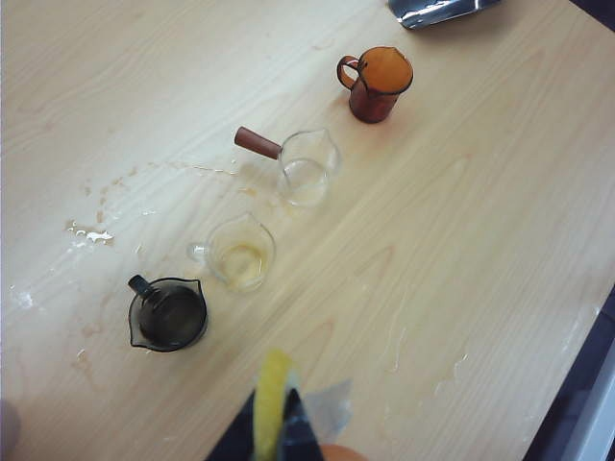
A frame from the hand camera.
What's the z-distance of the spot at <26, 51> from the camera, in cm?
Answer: 47.0 centimetres, roughly.
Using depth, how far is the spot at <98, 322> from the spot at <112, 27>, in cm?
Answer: Best guess: 32.9 centimetres.
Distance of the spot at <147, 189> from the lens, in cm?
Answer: Depth: 44.2 centimetres.
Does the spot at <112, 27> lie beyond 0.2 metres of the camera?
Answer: Yes.
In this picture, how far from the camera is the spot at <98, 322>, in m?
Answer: The camera is 0.398 metres from the spot at <98, 322>.
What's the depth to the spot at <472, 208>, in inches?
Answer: That's 19.3 inches.
